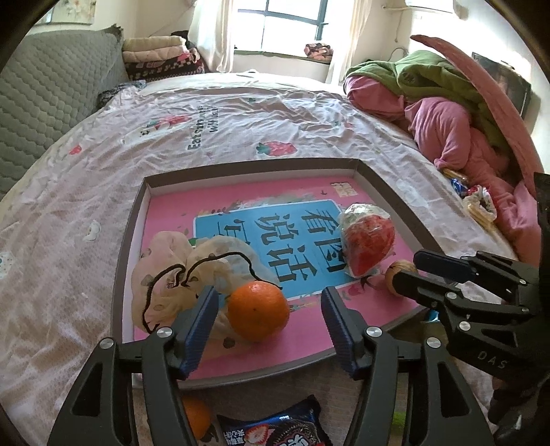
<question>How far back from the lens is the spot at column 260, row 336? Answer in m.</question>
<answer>0.124 meters.</answer>
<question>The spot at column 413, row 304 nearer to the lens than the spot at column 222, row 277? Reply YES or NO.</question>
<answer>NO.</answer>
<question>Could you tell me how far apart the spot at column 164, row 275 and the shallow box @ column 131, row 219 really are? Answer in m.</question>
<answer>0.104 meters.</answer>
